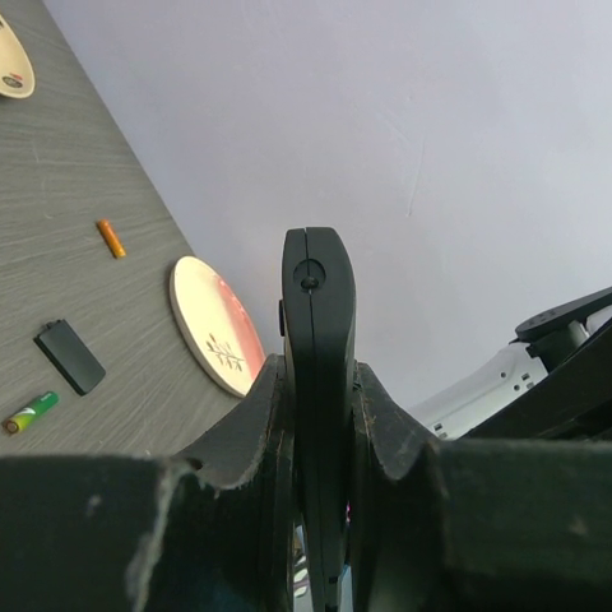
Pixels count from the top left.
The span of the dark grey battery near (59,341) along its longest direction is 0.06 metres.
